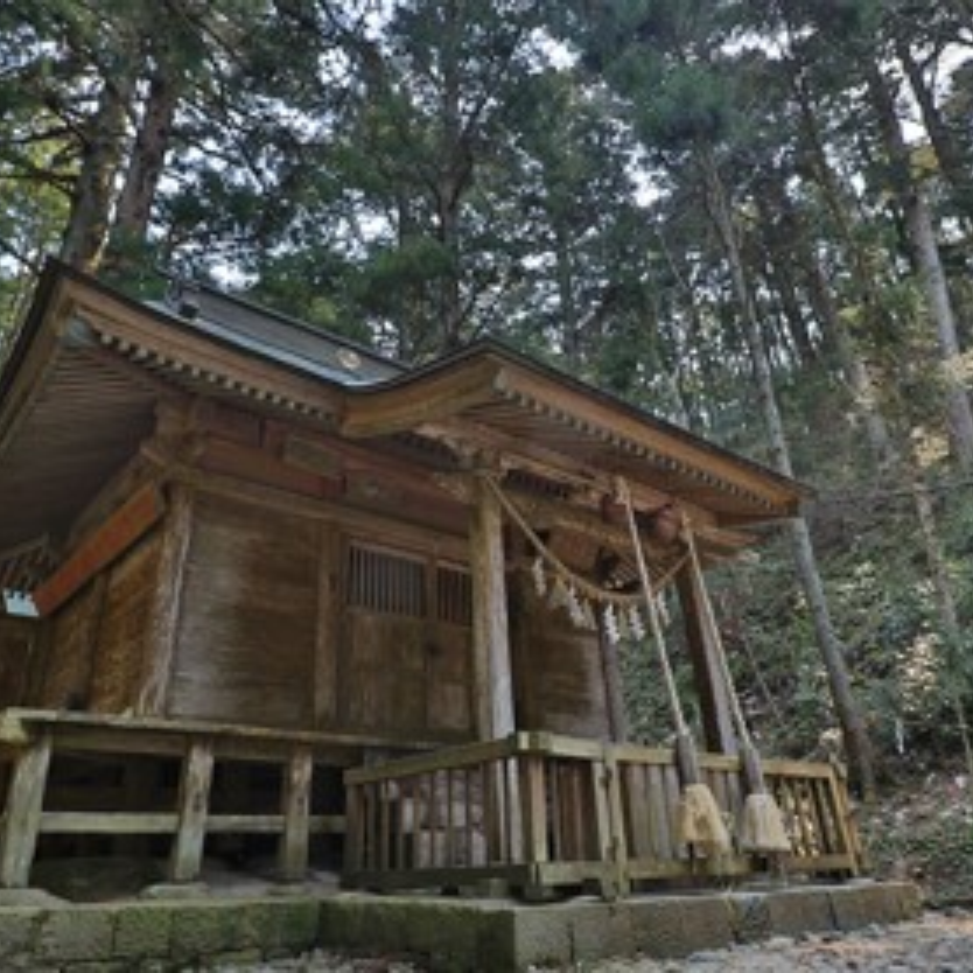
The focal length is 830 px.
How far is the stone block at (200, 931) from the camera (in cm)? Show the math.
Edges: (165, 940), (246, 940)
True size ≈ 40.5 cm
Apparent size = 246 - 165 = 81 px
Depth = focal length · true size / apparent size = 830 · 40.5 / 81 = 415.0 cm
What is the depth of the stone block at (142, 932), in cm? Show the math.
Edges: (139, 903), (139, 968)
True size ≈ 31.3 cm
Apparent size = 968 - 903 = 65 px
Depth = focal length · true size / apparent size = 830 · 31.3 / 65 = 399.7 cm
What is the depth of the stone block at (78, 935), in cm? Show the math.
Edges: (43, 939), (113, 939)
True size ≈ 32.9 cm
Apparent size = 113 - 43 = 70 px
Depth = focal length · true size / apparent size = 830 · 32.9 / 70 = 390.1 cm
